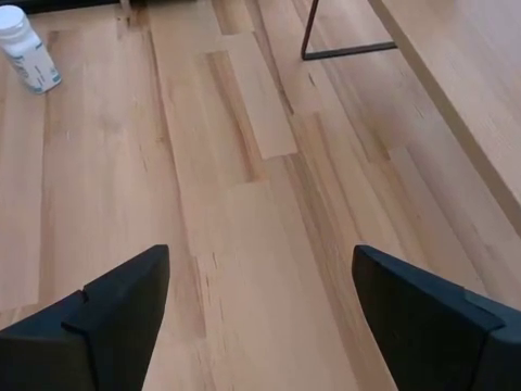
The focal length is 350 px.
Question: To back the gripper away from the lid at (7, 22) along the image's horizontal axis, should it move left or right?
A. right
B. left
Answer: A. right

Question: Quick check: if the gripper pushes 19 inches straight ahead, do the fingertips stop short of the lid?
A. Yes
B. No
Answer: B. No

